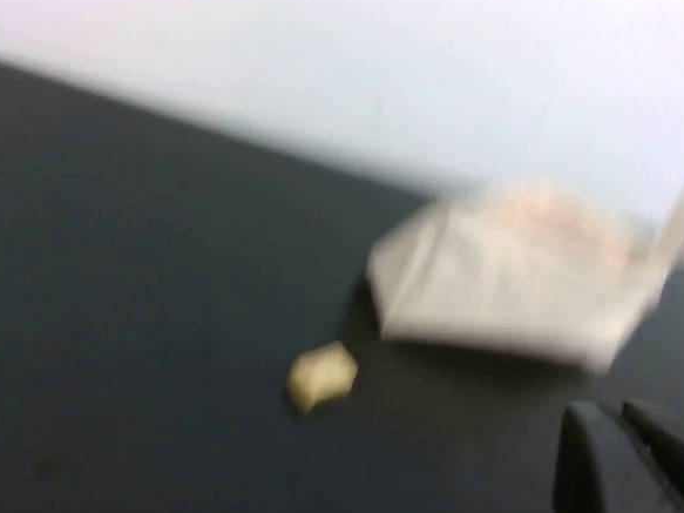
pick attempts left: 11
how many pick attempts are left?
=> 11 attempts
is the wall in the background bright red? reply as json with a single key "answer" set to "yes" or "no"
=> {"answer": "no"}
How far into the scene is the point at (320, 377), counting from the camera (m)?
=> 0.411 metres
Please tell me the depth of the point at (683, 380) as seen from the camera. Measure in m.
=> 0.591 metres
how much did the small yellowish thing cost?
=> can't tell from the photo
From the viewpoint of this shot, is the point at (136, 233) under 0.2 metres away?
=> no
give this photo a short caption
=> blurry objects on a dark surface
